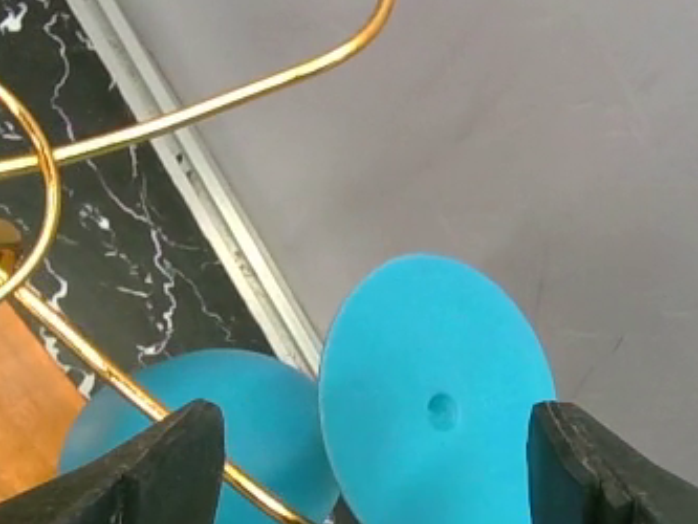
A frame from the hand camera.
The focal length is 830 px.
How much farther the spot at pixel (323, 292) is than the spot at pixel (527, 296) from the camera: 15cm.
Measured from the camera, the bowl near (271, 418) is 24cm away.
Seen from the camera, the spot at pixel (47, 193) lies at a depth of 17cm.
